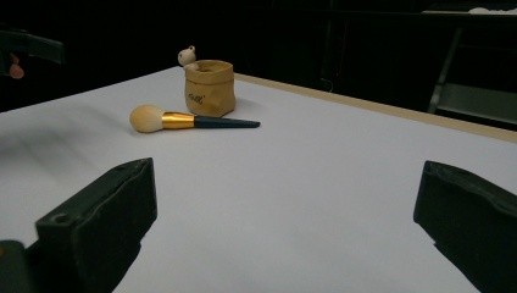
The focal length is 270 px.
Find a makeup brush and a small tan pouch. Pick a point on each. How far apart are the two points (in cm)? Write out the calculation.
Makeup brush: pixel (149, 119), depth ~ 38.3 cm
Small tan pouch: pixel (209, 73), depth ~ 39.3 cm
Offset across the image ~ 10.9 cm
Depth offset = 39.3 - 38.3 = 1.0 cm
Total distance = sqrt(offset across the image**2 + depth offset**2) = sqrt(10.9**2 + 1.0**2) = 10.9 cm
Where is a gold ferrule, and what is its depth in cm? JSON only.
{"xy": [177, 120], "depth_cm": 39.4}
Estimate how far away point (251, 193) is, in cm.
27.5
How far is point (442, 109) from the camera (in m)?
1.54
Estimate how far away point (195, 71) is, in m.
0.40
